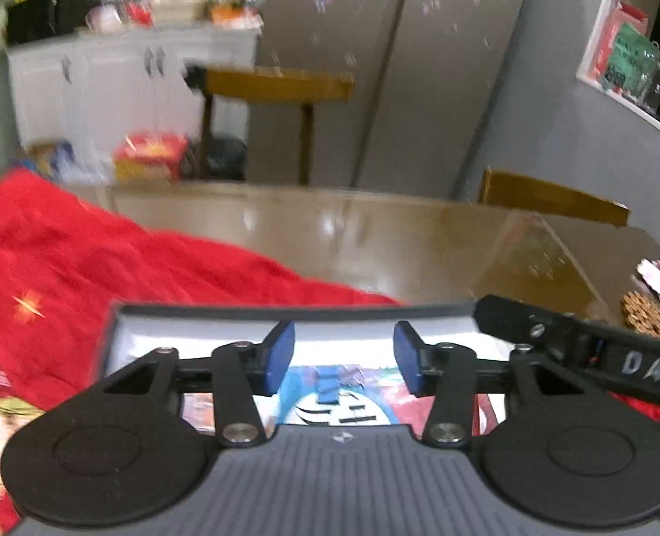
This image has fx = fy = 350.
the blue clip @ <329, 387> z distance from camera (inches): 9.1
Euclidean the red carton @ <151, 156>–the blue clip @ <329, 387> (inches): 58.1
closest between the box @ <125, 327> and the red carton @ <151, 156>: box
the red cloth @ <55, 262> or the surface at <282, 200> farther away: surface at <282, 200>
lens-to-surface at <79, 251> distance (inches): 10.1
camera-nearest of the surface at <370, 347> and the surface at <410, 185>: surface at <370, 347>
distant one of the surface at <70, 361>, the surface at <606, 68>: surface at <606, 68>
the surface at <243, 280> depth (from camera) (inches): 10.9
